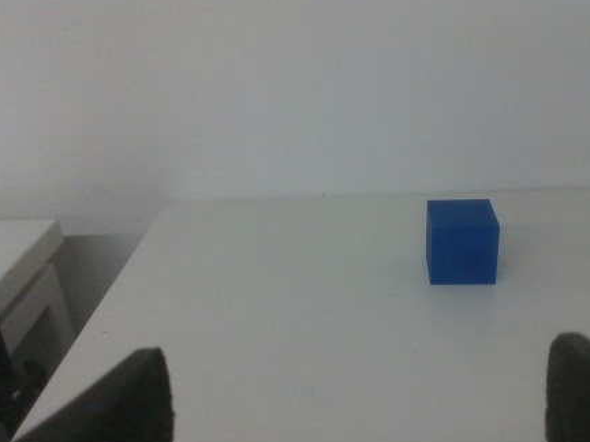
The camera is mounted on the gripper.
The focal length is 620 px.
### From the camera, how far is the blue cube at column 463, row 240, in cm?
Approx. 45.5 centimeters.

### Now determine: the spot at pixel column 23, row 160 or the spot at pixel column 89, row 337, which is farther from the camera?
The spot at pixel column 23, row 160.

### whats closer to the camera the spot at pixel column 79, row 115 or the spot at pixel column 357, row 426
The spot at pixel column 357, row 426.

